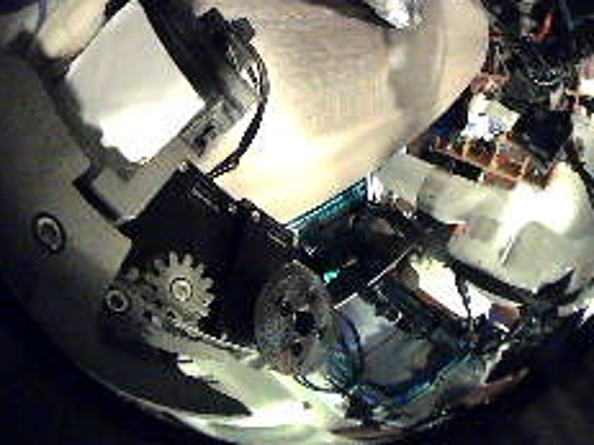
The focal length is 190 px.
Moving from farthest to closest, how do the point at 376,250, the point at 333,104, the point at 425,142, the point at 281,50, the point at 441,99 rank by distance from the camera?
1. the point at 425,142
2. the point at 376,250
3. the point at 441,99
4. the point at 333,104
5. the point at 281,50

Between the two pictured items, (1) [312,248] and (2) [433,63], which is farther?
(1) [312,248]

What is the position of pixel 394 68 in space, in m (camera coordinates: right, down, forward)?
(0.133, -0.181, 0.178)

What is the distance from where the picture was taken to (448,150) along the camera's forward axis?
198.3cm

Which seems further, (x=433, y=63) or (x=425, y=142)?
(x=425, y=142)

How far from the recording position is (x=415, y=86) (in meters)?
0.218

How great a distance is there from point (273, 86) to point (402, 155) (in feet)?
1.184

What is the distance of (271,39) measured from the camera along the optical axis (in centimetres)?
10.5

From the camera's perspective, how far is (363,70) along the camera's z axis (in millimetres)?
161

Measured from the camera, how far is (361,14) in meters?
0.110

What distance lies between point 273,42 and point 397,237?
493mm

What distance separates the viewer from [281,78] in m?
0.134

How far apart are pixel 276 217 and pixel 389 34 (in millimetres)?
269

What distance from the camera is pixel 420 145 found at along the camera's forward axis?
6.116ft

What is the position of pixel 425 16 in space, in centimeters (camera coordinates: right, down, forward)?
(20.5, -26.7, 13.6)

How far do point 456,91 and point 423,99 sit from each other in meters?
0.190

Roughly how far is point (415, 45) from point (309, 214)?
0.364 meters

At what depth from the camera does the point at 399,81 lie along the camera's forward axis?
7.72 inches

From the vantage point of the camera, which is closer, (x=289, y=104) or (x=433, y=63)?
(x=289, y=104)

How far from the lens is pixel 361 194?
1.569 ft

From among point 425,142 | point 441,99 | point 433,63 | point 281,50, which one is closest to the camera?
point 281,50

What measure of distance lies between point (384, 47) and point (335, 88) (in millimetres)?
92

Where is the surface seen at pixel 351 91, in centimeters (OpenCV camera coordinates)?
(6.1, -13.5, 17.4)
